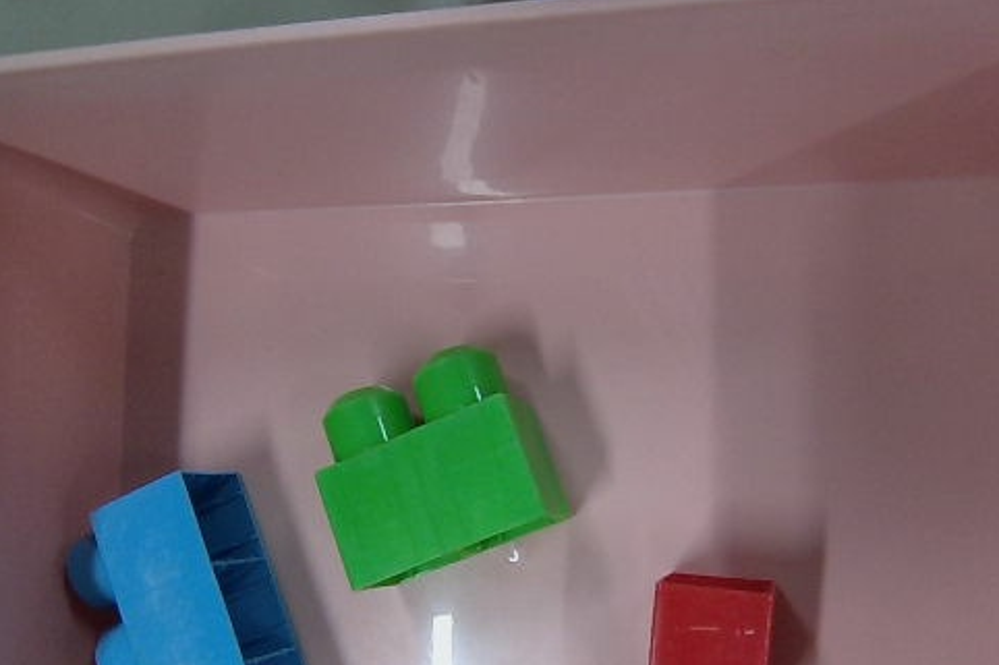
If the photo were cut vertically halfway between the red block at column 711, row 622 and the blue block at column 204, row 645, would the blue block at column 204, row 645 be on the left or right piece? -> left
If a plate must go to the left of both the blue block at column 204, row 645 and the red block at column 711, row 622 in the image, which one must it go beside, the blue block at column 204, row 645 or the red block at column 711, row 622? -> the blue block
Suppose someone pokes the pink box at column 825, row 259 so it slides left in the picture; does it go toward the centre or away from the centre of the frame? -> toward the centre
